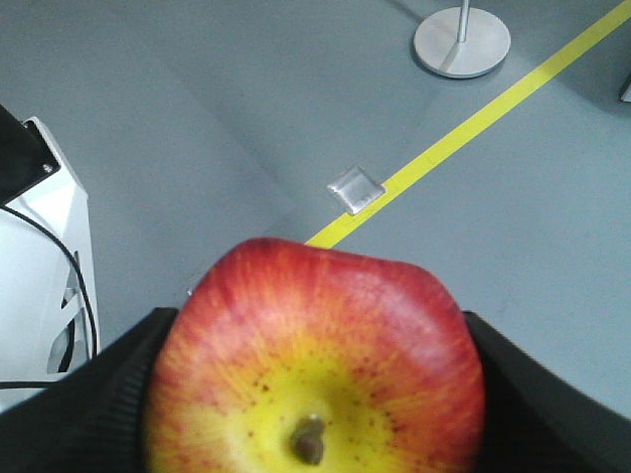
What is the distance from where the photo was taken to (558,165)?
4.194 feet

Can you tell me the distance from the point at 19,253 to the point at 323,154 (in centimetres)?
96.9

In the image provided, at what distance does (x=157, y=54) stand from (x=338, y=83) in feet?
2.06

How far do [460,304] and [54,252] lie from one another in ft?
2.88

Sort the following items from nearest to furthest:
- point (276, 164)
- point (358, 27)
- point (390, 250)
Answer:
point (390, 250), point (276, 164), point (358, 27)

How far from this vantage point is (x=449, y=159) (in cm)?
132.6

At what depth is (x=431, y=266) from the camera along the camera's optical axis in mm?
1198

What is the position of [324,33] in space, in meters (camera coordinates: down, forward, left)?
(-0.659, 1.595, -0.029)

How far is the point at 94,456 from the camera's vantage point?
0.07 metres

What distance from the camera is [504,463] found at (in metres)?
0.09

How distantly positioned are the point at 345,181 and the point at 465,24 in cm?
59.3

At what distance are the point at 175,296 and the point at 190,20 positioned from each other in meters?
1.01

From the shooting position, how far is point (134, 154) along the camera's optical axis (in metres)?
1.45

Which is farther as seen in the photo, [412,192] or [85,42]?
[85,42]

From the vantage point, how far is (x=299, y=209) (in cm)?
130.1

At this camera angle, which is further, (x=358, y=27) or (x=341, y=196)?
(x=358, y=27)

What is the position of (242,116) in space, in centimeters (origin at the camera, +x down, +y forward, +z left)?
(-36.0, 147.3, 21.9)

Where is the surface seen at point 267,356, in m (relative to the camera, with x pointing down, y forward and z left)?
(0.023, 0.095, 0.009)

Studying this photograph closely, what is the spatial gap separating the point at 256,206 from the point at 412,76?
24.27 inches

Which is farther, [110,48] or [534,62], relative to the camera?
[110,48]

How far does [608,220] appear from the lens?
1.20 metres

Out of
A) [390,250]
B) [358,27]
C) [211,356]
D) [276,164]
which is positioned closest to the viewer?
[211,356]

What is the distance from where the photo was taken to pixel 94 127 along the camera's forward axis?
59.63 inches
